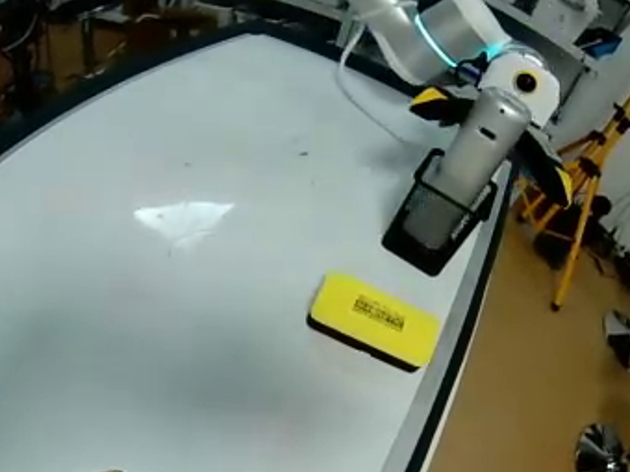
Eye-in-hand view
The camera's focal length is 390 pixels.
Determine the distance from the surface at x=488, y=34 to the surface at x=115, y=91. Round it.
Around 52cm.
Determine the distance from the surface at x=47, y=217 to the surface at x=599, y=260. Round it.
Around 262cm.
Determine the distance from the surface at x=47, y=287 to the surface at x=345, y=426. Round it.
Around 29cm.
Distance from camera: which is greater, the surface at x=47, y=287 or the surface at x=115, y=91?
The surface at x=115, y=91.
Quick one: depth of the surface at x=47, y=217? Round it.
Around 35cm.
